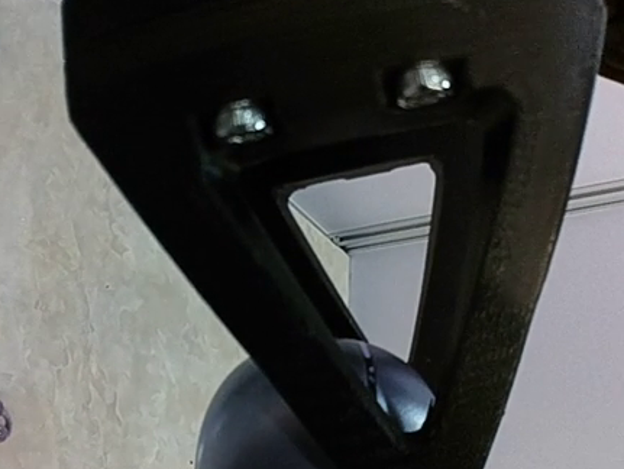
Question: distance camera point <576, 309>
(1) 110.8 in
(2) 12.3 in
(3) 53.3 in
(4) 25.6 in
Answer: 4

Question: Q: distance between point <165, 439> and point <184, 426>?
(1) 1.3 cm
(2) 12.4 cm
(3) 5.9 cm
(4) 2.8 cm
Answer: 4

